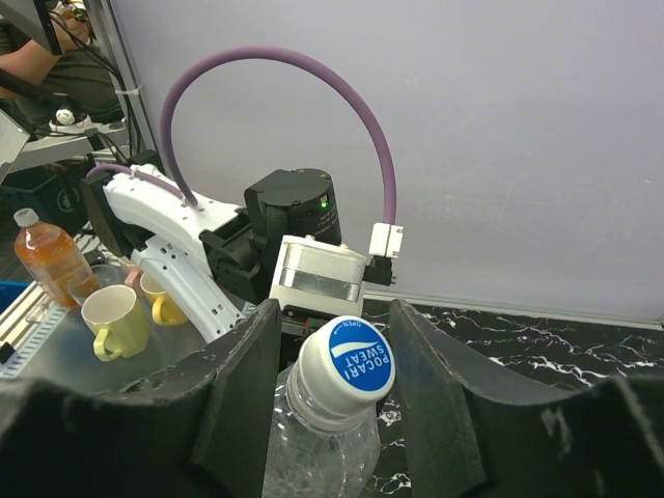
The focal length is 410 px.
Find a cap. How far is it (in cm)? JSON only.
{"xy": [347, 360], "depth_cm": 12.9}
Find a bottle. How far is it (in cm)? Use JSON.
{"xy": [45, 248], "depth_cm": 69.9}
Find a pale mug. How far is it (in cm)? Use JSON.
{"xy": [111, 311], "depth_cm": 66.1}
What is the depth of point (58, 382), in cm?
67.5
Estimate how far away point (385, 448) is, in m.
0.61
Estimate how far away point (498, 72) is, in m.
0.57
